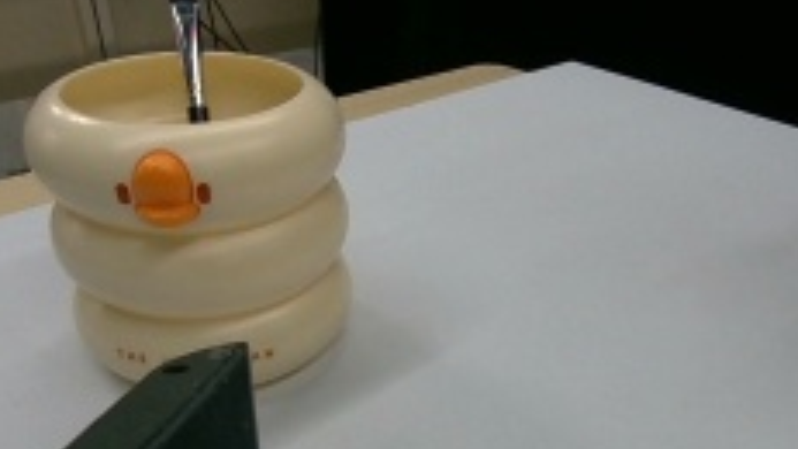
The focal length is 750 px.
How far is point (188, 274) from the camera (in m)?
0.236
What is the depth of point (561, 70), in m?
0.645
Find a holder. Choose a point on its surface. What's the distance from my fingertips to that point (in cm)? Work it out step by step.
Where the fingertips would meet: at (544, 381), depth ≈ 11.4 cm
Holder: at (184, 219), depth ≈ 22.0 cm
Ahead = object depth - fingertip depth = 22.0 - 11.4 = 10.6 cm
Right of the fingertips ≈ -9.6 cm
Down from the fingertips ≈ -4.1 cm
Total distance = √(ahead² + right² + down²) = √(10.6² + (-9.6)² + (-4.1)²) = 14.9 cm
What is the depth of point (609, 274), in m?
0.364
